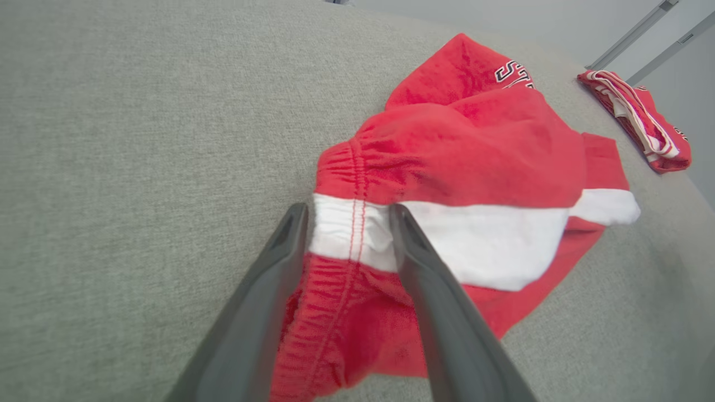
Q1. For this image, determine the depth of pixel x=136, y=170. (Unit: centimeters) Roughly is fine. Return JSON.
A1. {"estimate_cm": 14}

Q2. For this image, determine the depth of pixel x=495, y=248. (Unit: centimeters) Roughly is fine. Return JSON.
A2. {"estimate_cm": 12}

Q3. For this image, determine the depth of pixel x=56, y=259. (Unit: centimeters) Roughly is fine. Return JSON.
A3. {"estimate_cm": 11}

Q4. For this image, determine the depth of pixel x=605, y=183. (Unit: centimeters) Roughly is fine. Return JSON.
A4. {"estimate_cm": 20}

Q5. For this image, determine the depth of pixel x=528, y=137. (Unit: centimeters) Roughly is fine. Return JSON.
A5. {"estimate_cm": 14}

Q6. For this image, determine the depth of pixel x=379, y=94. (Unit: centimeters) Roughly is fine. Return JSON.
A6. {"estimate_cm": 23}

